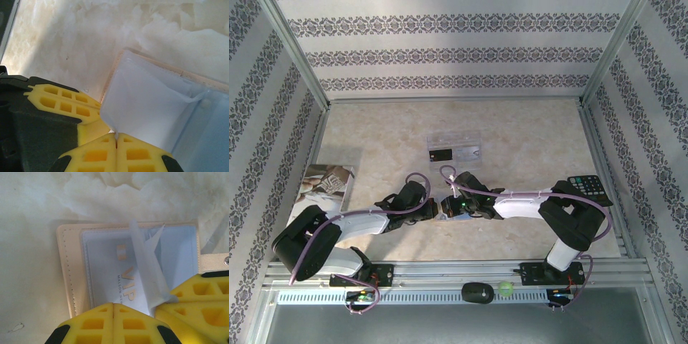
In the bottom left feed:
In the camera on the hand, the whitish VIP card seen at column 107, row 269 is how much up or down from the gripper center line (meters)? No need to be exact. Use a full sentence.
In the end effector frame, the vertical misalignment between the approach axis and the whitish VIP card seen at column 107, row 269 is 0.02 metres up.

